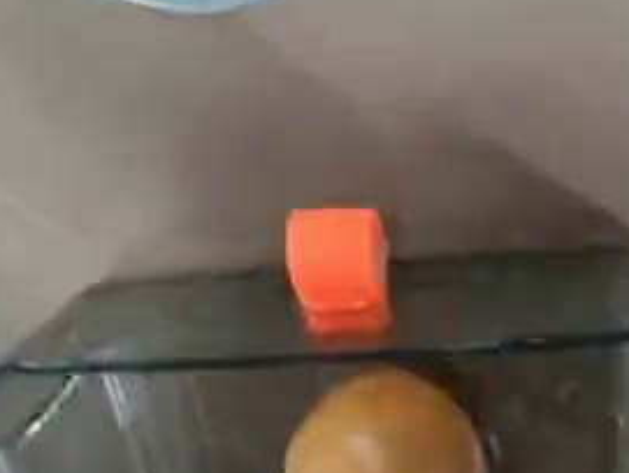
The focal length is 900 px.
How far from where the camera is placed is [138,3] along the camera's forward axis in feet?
0.561

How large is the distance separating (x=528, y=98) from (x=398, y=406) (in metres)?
0.061

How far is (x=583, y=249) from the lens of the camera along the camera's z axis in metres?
0.170

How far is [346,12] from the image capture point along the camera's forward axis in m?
0.163

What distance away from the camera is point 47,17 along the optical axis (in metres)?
0.176

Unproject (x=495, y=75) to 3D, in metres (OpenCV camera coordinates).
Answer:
(0.033, -0.029, 0.162)

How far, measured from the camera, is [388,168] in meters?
0.173

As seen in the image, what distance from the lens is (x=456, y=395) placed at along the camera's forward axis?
0.186m

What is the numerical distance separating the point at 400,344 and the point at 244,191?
0.053m

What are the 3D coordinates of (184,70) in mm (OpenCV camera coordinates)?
(-23, -31, 174)

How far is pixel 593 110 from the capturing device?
0.160 metres

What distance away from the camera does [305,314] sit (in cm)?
16.0

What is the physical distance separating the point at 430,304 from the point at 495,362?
0.111 feet

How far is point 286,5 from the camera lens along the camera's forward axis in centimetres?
16.5

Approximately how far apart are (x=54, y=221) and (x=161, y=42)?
45 millimetres

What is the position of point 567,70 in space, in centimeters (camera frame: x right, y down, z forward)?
(4.6, -3.0, 15.9)
